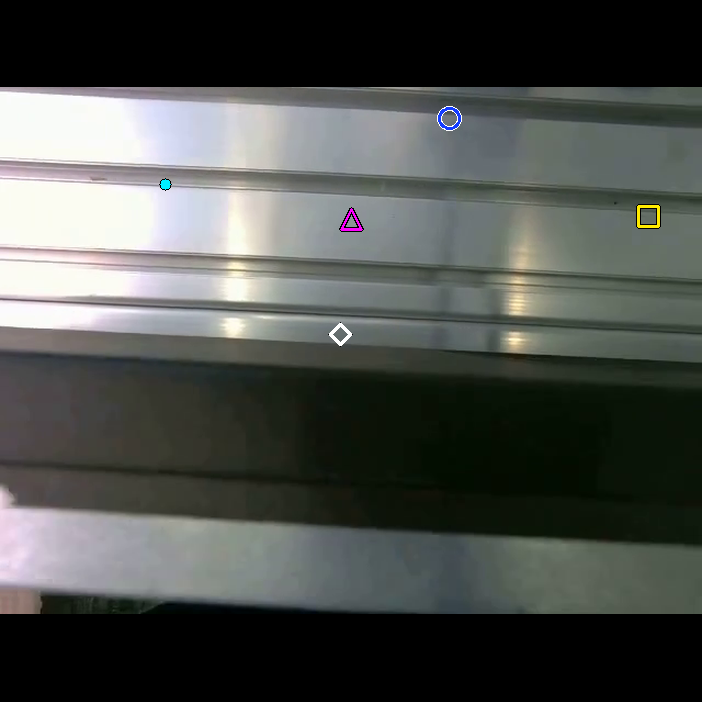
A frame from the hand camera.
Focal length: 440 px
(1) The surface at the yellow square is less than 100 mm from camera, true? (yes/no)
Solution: No
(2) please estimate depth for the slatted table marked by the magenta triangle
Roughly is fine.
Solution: About 201 mm
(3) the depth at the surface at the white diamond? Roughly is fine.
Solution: About 207 mm
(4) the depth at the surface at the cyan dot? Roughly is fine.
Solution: About 199 mm
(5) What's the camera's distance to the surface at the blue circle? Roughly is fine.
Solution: About 195 mm
